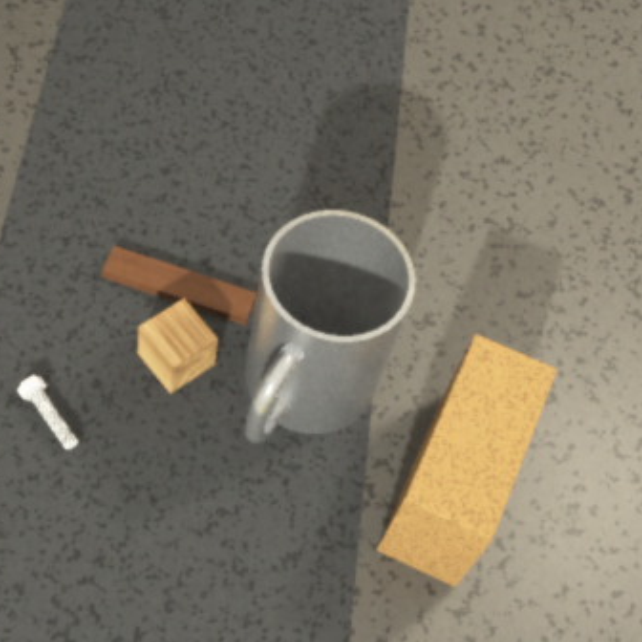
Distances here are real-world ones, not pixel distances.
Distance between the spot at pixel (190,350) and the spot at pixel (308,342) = 9.2 cm
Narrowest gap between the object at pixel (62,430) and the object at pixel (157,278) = 7.5 cm
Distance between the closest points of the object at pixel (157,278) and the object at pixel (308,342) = 0.9 cm
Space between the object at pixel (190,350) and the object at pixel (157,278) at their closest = 1.3 cm
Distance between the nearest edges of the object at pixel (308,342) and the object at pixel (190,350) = 1.7 cm
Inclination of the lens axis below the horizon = 60 deg
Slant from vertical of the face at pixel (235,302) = 89 deg
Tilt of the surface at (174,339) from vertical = 90 deg
